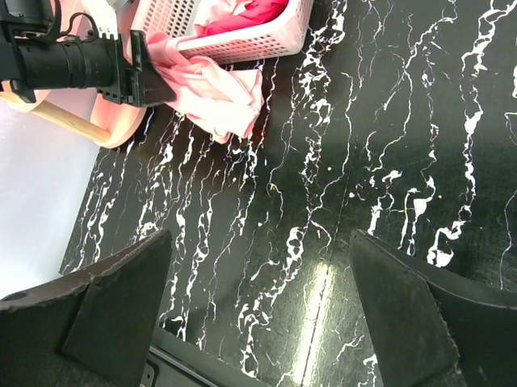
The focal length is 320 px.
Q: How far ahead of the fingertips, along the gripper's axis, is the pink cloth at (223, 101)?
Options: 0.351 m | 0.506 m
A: 0.351 m
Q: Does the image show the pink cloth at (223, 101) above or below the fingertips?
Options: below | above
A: above
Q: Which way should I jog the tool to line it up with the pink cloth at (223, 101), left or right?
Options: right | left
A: left
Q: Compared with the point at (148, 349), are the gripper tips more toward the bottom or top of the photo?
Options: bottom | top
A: top
